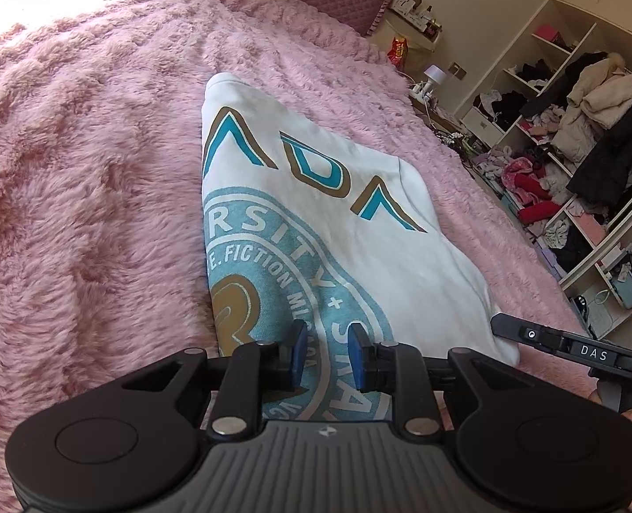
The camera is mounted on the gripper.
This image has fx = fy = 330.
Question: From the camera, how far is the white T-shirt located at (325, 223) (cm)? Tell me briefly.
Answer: From the viewpoint of this photo, the white T-shirt located at (325, 223) is 22.2 cm away.

